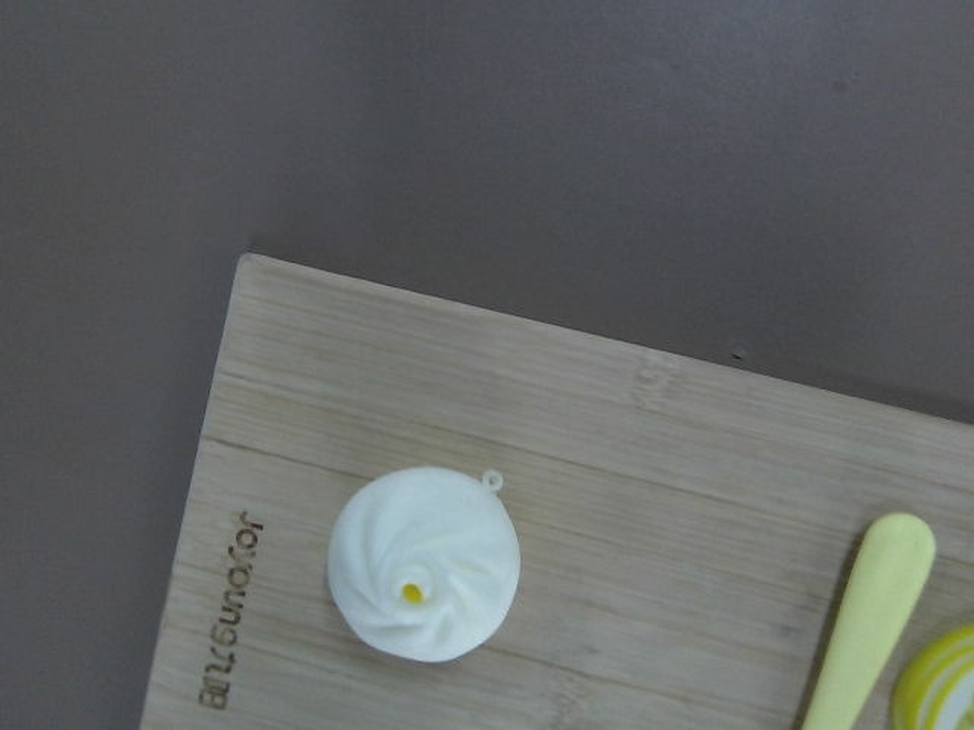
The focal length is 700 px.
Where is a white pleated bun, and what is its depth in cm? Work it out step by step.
Pixel: (423, 564)
Endpoints: (417, 660), (430, 467)
Size in the image = √((430 − 417)² + (660 − 467)²) = 193 px
Physical size ≈ 5.7 cm
Depth = focal length × physical size ÷ size in the image = 700 × 5.7 ÷ 193 = 20.7 cm
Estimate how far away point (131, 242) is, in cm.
25.3
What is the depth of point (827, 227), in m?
0.24
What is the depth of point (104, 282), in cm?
25.4
